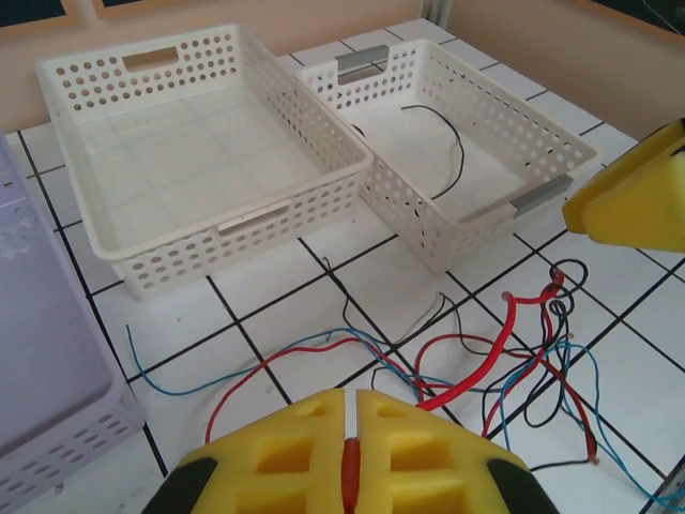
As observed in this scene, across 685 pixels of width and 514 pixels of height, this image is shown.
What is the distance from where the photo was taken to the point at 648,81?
60.1 cm

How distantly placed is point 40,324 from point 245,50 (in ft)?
1.379

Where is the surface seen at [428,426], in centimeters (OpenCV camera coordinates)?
(1.5, 2.9, 7.4)

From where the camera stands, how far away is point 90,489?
0.290 meters

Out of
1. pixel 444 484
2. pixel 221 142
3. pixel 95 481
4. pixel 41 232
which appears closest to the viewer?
pixel 444 484

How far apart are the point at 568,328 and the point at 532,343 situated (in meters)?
0.043

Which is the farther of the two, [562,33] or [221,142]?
[562,33]

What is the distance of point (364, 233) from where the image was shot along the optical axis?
0.451 meters

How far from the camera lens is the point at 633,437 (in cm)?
33.2

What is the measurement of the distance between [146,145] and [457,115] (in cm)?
40.4

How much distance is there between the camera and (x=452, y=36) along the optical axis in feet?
2.489

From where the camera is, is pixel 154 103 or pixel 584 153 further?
pixel 154 103

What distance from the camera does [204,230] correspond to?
0.350 metres

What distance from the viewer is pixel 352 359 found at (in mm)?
361

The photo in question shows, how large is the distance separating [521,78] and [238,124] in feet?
1.506

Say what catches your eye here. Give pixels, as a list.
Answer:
- black cable [462, 152]
- red cable [502, 337]

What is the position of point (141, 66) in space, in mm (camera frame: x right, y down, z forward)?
(-257, -249, 543)

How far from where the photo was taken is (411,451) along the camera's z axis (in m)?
0.072
